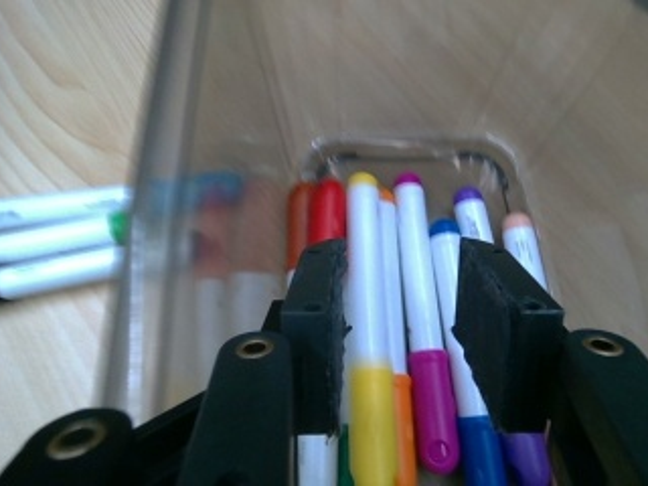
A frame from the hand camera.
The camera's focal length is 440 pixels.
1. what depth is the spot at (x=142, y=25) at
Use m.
Somewhere near 0.282 m.
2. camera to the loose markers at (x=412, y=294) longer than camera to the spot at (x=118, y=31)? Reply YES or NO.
NO
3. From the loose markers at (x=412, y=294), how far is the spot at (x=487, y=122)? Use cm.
About 11.3 cm.
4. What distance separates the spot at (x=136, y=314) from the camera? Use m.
Its depth is about 0.079 m.
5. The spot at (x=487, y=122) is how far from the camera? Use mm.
Maybe 235 mm.
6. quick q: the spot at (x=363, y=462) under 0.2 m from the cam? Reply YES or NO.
YES
